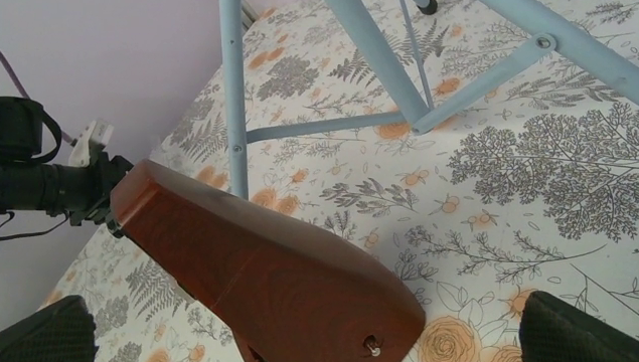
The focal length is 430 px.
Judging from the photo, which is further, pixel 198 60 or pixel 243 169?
pixel 198 60

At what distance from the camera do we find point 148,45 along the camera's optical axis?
75.2cm

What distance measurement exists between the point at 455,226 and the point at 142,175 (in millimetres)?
223

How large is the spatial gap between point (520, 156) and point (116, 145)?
657 mm

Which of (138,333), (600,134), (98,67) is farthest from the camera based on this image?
(98,67)

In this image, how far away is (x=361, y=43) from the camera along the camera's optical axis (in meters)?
0.288

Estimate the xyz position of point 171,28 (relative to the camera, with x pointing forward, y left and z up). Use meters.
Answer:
(0.775, 0.273, 0.281)

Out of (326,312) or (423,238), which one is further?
(423,238)

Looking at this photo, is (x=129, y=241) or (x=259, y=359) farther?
(x=129, y=241)

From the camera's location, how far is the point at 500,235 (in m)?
0.298

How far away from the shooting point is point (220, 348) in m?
0.386

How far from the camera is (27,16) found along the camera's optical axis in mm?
625

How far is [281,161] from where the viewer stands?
1.644 feet

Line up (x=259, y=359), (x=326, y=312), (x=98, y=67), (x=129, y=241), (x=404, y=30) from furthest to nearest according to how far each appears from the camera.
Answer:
(x=98, y=67) > (x=129, y=241) > (x=404, y=30) > (x=259, y=359) > (x=326, y=312)

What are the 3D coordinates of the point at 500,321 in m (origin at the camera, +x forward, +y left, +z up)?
(0.267, -0.109, -0.085)

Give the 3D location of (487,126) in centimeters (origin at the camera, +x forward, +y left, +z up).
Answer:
(35.9, -13.8, 4.5)

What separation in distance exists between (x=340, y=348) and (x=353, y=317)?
20 millimetres

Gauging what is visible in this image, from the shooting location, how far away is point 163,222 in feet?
0.621

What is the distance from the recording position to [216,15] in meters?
0.833

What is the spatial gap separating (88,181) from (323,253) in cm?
40.2

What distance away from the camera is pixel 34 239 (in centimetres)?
68.1

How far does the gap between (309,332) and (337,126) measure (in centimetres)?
16.2

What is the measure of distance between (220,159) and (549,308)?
53.6 cm
